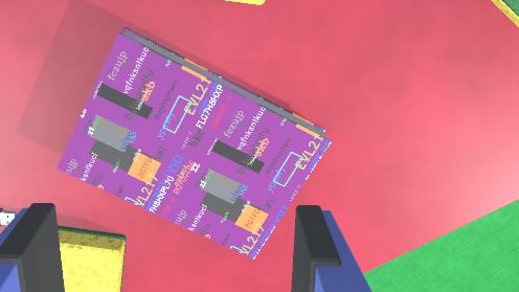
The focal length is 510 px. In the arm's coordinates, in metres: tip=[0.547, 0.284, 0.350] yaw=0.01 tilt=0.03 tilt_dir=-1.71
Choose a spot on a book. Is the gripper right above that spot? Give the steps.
Book: pixel (190, 146)
Where the gripper would land: (208, 35)
Offset right in the picture: about -0.013 m
Offset up in the picture: about -0.078 m
Picture right, in the arm's axes = (cos(yaw), sin(yaw)) = (cos(0.01), sin(0.01)) = (1.000, 0.010)
Picture up, in the arm's axes = (-sin(yaw), cos(yaw)) = (-0.010, 1.000)
Move = offset right * picture right + offset up * picture up = -0.013 * (1.000, 0.010) + (-0.078) * (-0.010, 1.000) = (-0.012, -0.078) m
New position = tip + move = (0.547, 0.284) + (-0.012, -0.078) = (0.535, 0.206) m
Distance to move = sqrt((-0.012)^2 + (-0.078)^2) = 0.079 m
Lined up (within 0.02 m)? 0.079 >= 0.02, so no
